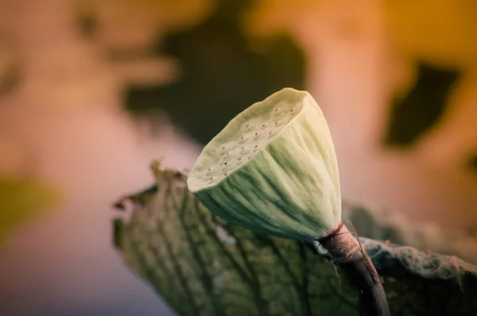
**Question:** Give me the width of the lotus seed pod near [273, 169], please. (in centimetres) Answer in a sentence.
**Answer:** The physical width of the lotus seed pod near [273, 169] comes out to 8 centimeters.

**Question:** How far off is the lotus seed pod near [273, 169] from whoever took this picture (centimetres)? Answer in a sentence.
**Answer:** The lotus seed pod near [273, 169] has a depth from the camera of 45 centimeters.

